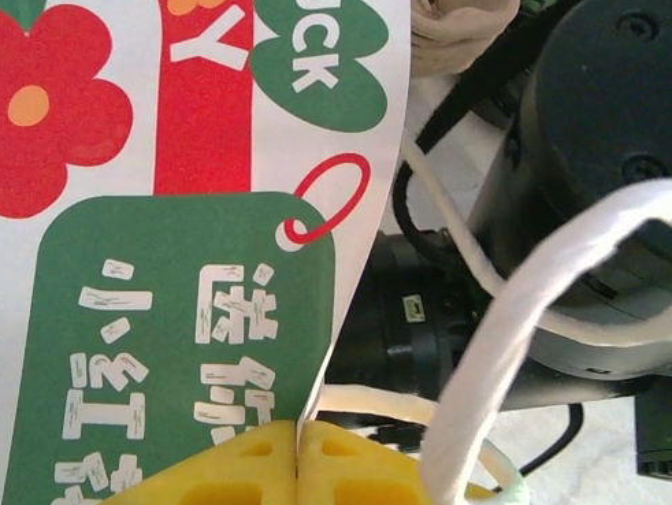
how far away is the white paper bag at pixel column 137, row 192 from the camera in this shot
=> 11.1 cm
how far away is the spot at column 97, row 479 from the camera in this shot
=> 10.2 cm
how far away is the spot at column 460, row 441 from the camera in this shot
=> 5.9 cm
